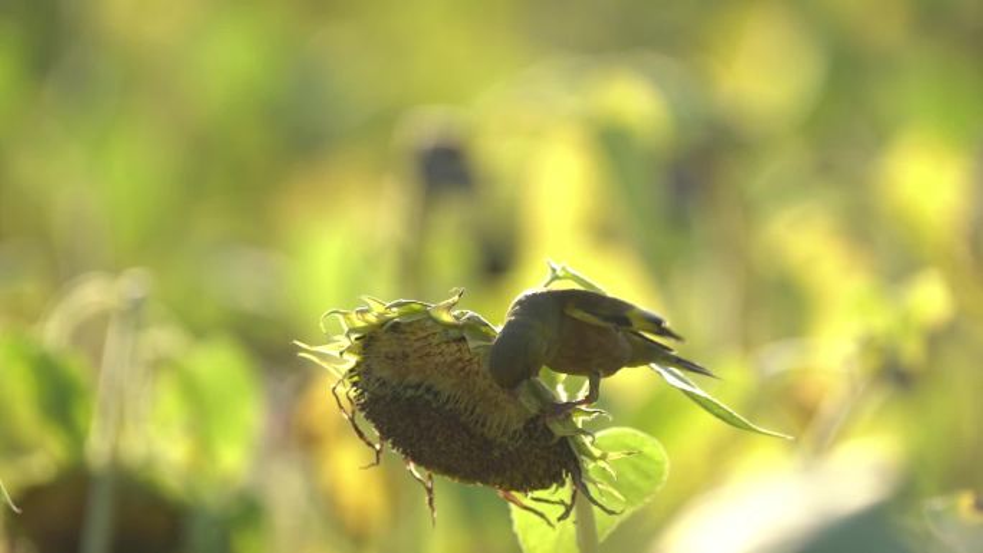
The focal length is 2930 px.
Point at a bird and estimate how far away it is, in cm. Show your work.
Location: (579, 341)
Opposite edges: (493, 341), (680, 341)
Apparent size = 680 − 493 = 187 px
Physical size ≈ 11.0 cm
Distance = focal length × physical size / apparent size = 2930 × 11.0 / 187 = 172.4 cm
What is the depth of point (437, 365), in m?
1.804
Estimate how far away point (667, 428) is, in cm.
255.0
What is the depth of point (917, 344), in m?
2.535
